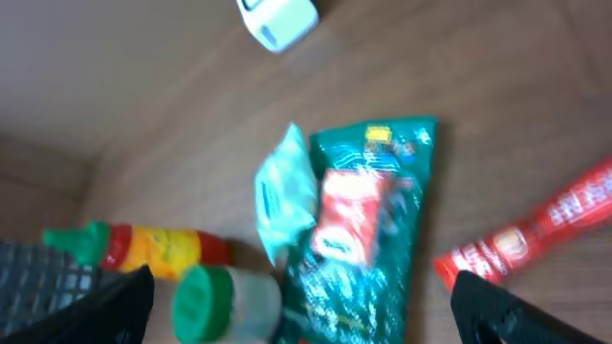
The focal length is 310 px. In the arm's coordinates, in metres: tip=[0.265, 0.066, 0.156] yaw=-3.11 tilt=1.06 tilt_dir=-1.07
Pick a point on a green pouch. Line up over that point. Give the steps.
Green pouch: at (345, 299)
Spot straight below the gripper: (455, 308)
Error right in the picture ≈ -0.075 m
Error up in the picture ≈ 0.007 m
Picture right, in the arm's axes = (cos(yaw), sin(yaw)) = (cos(-3.11), sin(-3.11)) = (-1.000, -0.032)
Picture up, in the arm's axes = (-sin(yaw), cos(yaw)) = (0.032, -1.000)
Move = error right × picture right + error up × picture up = -0.075 × (-1.000, -0.032) + 0.007 × (0.032, -1.000) = (0.075, -0.005) m
Goal = tip + move = (0.265, 0.066) + (0.075, -0.005) = (0.340, 0.061) m
Length of the move = √(0.075² + (-0.005)²) = 0.075 m
Lined up before moving (within 0.02 m)? 0.075 ≥ 0.02, so no
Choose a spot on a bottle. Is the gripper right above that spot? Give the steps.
Bottle: at (118, 247)
Spot straight below the gripper: (455, 308)
Error right in the picture ≈ -0.250 m
Error up in the picture ≈ 0.050 m
Picture right, in the arm's axes = (cos(yaw), sin(yaw)) = (cos(-3.11), sin(-3.11)) = (-1.000, -0.032)
Picture up, in the arm's axes = (-sin(yaw), cos(yaw)) = (0.032, -1.000)
Move = error right × picture right + error up × picture up = -0.250 × (-1.000, -0.032) + 0.050 × (0.032, -1.000) = (0.252, -0.042) m
Goal = tip + move = (0.265, 0.066) + (0.252, -0.042) = (0.517, 0.024) m
Length of the move = √(0.252² + (-0.042)²) = 0.255 m
Lined up (within 0.02 m)? 0.255 ≥ 0.02, so no
